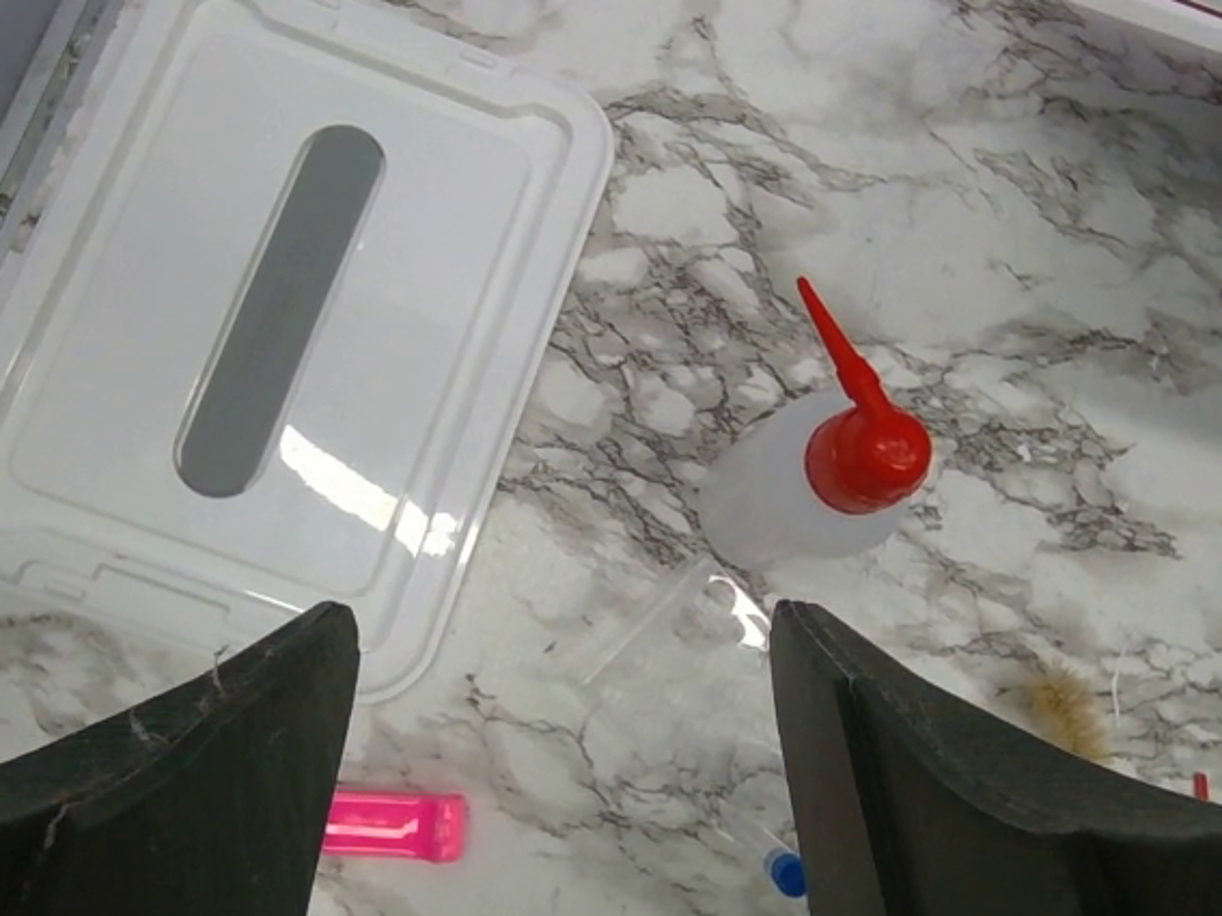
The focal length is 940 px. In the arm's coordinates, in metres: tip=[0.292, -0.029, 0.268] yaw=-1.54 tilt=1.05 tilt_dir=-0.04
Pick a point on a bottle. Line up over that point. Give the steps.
Bottle: at (804, 492)
Spot straight below the gripper: (513, 651)
Error right in the picture: about 0.091 m
Error up in the picture: about 0.050 m
Picture right, in the arm's axes = (cos(yaw), sin(yaw)) = (cos(-1.54), sin(-1.54)) = (0.031, -1.000)
Picture up, in the arm's axes = (-sin(yaw), cos(yaw)) = (1.000, 0.031)
Move = error right * picture right + error up * picture up = 0.091 * (0.031, -1.000) + 0.050 * (1.000, 0.031) = (0.053, -0.089) m
New position = tip + move = (0.292, -0.029) + (0.053, -0.089) = (0.345, -0.118) m
Distance to move = sqrt(0.053^2 + (-0.089)^2) = 0.104 m
Lined up already (within 0.02 m)? 0.104 >= 0.02, so no
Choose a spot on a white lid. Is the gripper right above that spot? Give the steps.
White lid: at (220, 445)
Spot straight below the gripper: (513, 651)
Error right in the picture: about -0.121 m
Error up in the picture: about 0.082 m
Picture right, in the arm's axes = (cos(yaw), sin(yaw)) = (cos(-1.54), sin(-1.54)) = (0.031, -1.000)
Picture up, in the arm's axes = (-sin(yaw), cos(yaw)) = (1.000, 0.031)
Move = error right * picture right + error up * picture up = -0.121 * (0.031, -1.000) + 0.082 * (1.000, 0.031) = (0.078, 0.124) m
New position = tip + move = (0.292, -0.029) + (0.078, 0.124) = (0.370, 0.095) m
Distance to move = sqrt(0.078^2 + 0.124^2) = 0.146 m
Lined up (within 0.02 m)? 0.146 >= 0.02, so no
